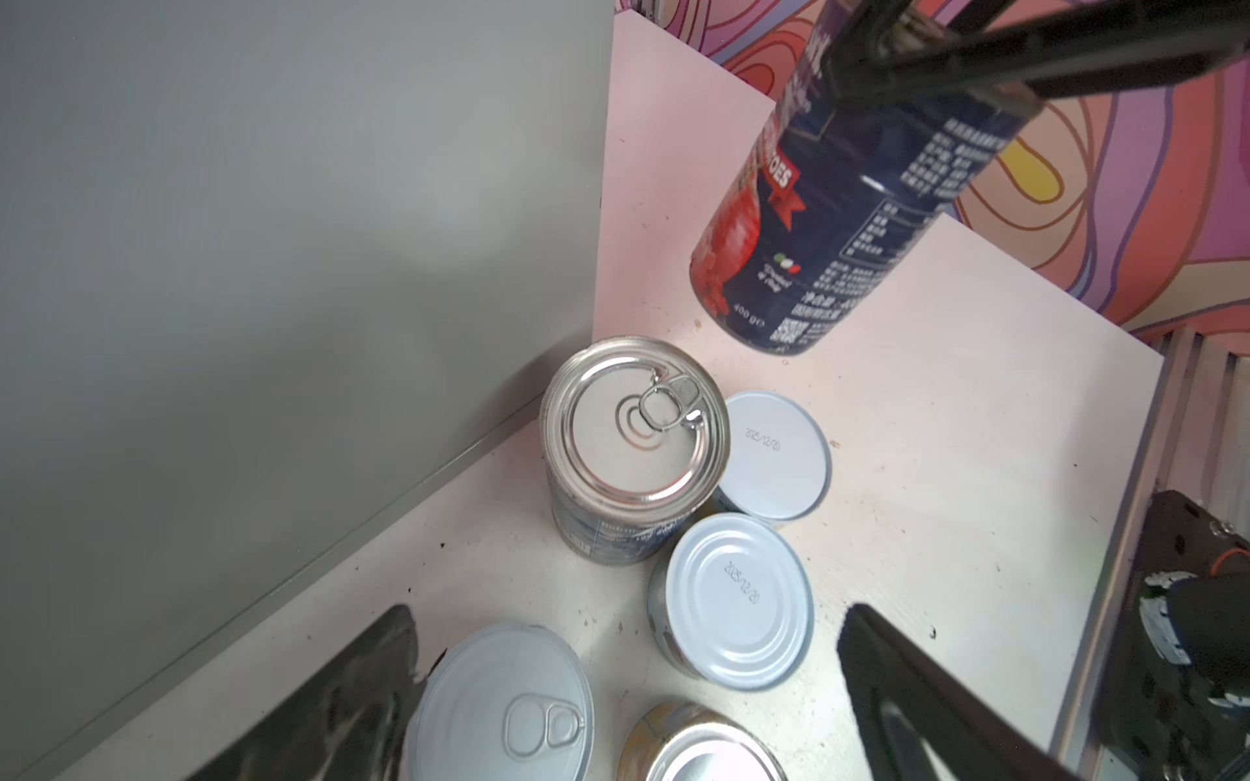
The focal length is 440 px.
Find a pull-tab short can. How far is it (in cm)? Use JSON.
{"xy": [500, 710], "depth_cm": 18.4}
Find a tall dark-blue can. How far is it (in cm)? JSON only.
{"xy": [845, 223], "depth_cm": 13.8}
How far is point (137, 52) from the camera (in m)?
0.08
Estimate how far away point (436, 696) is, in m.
0.18
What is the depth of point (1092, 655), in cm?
27.9
